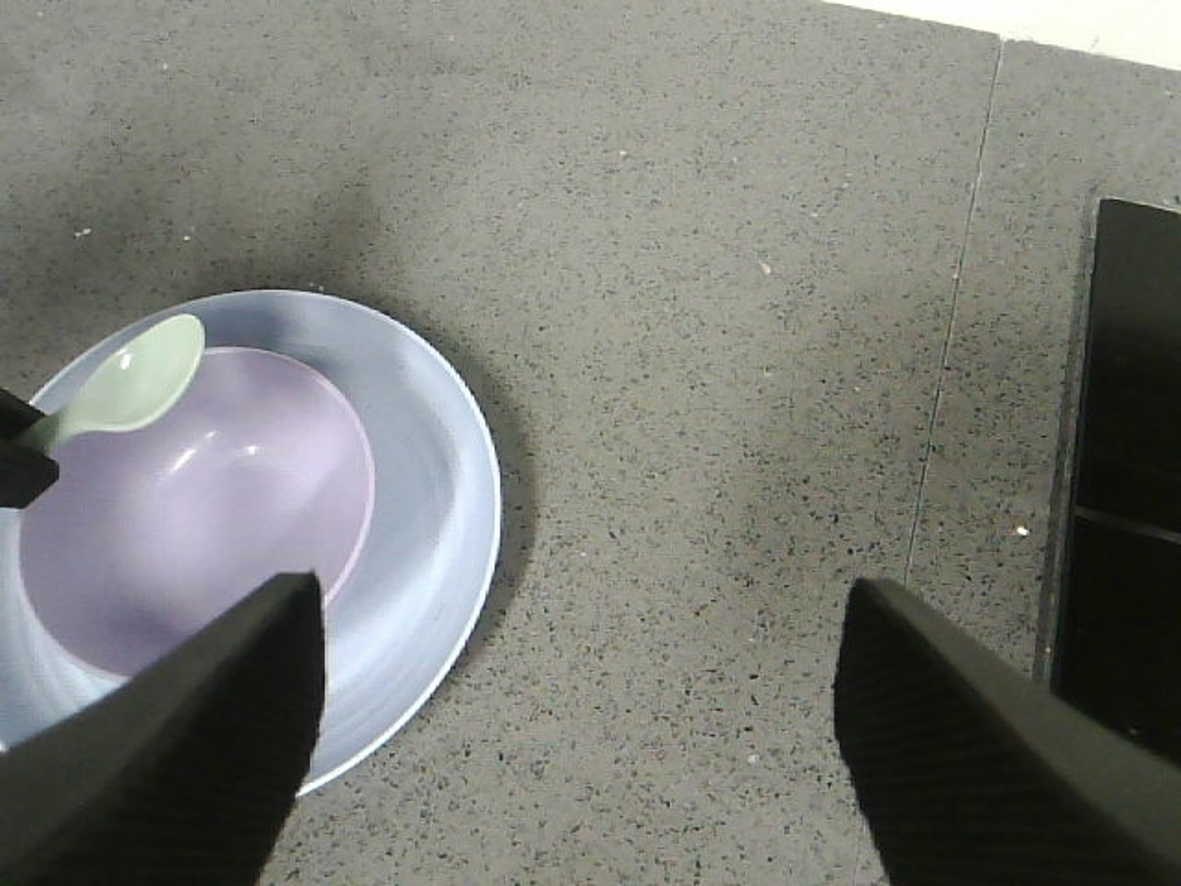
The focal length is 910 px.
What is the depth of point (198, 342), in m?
0.321
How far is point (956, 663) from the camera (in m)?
0.094
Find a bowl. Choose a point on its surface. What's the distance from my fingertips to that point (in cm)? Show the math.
Where the fingertips would meet: at (593, 642), depth: about 12.0 cm
Bowl: at (167, 517), depth: about 40.0 cm
Forward = object depth - fingertip depth = 40.0 - 12.0 = 28.0 cm
Right of the fingertips: about -18.6 cm
Down from the fingertips: about 1.5 cm
Total distance = sqrt(forward^2 + right^2 + down^2) = sqrt(28.0^2 + (-18.6)^2 + 1.5^2) = 33.6 cm
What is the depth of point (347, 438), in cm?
37.8
